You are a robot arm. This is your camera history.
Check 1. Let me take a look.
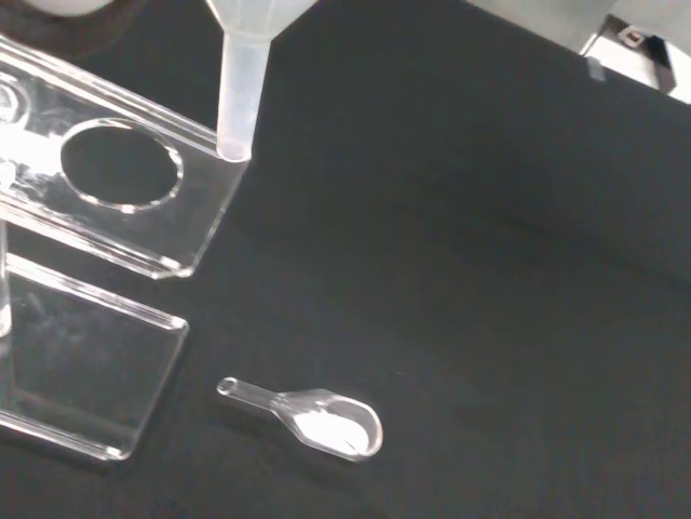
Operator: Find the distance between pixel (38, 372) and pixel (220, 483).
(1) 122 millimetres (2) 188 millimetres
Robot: (1)
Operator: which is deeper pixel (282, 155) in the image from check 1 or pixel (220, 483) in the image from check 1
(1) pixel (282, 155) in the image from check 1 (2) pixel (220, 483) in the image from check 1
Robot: (1)
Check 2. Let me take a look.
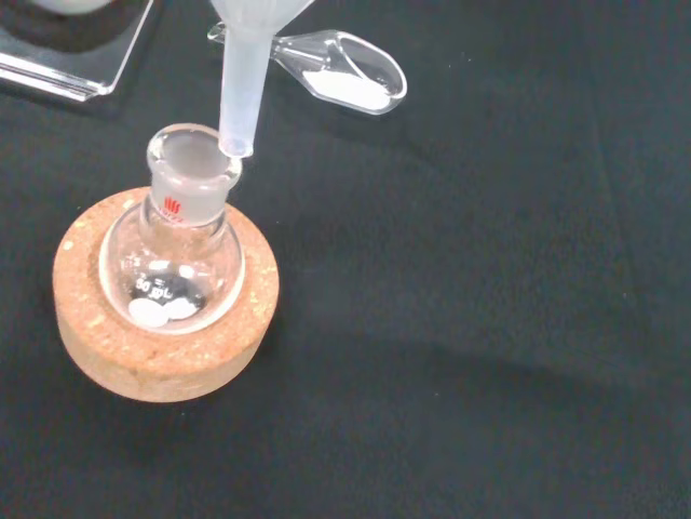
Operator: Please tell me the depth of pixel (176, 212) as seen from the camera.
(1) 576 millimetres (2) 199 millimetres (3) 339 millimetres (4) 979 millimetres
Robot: (2)
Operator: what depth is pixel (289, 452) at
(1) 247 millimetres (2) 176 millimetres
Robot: (1)
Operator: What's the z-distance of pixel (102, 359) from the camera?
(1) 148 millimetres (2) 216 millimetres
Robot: (2)
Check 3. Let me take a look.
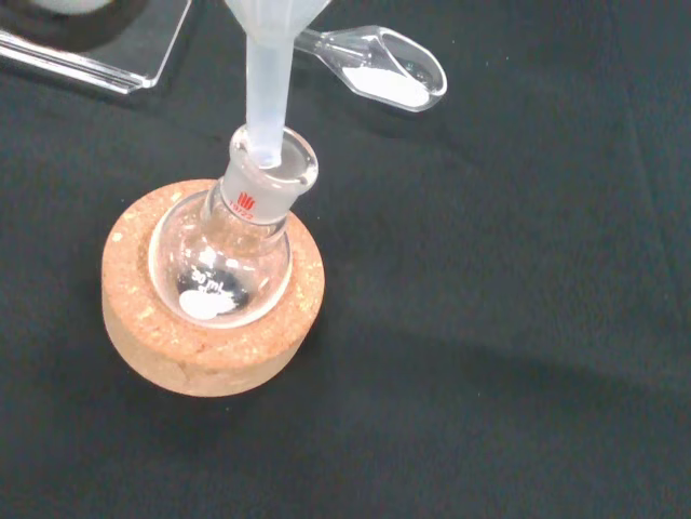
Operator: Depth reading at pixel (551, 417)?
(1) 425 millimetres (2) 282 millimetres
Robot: (2)
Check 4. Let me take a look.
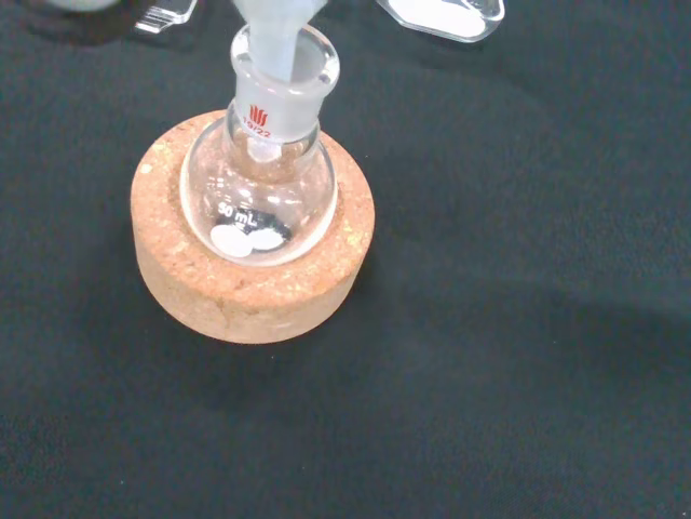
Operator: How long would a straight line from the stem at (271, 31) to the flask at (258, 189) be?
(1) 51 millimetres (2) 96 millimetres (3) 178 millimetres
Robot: (1)
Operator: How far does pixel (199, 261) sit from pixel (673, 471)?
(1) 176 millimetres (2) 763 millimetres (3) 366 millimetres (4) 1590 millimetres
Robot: (1)
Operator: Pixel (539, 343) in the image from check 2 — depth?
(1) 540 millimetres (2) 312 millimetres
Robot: (2)
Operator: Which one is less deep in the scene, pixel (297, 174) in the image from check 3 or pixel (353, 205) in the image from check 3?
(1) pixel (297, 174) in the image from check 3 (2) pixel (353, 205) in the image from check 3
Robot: (1)
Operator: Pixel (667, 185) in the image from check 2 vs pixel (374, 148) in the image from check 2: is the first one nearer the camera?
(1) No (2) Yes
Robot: (1)
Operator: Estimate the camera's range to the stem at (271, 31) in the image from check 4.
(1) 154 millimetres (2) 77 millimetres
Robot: (1)
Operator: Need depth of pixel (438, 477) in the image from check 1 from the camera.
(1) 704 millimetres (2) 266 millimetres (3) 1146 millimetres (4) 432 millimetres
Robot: (4)
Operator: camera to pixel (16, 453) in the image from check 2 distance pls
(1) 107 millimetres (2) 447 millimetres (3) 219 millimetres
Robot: (3)
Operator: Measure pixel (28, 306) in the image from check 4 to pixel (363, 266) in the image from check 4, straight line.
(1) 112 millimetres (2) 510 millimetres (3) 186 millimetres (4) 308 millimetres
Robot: (1)
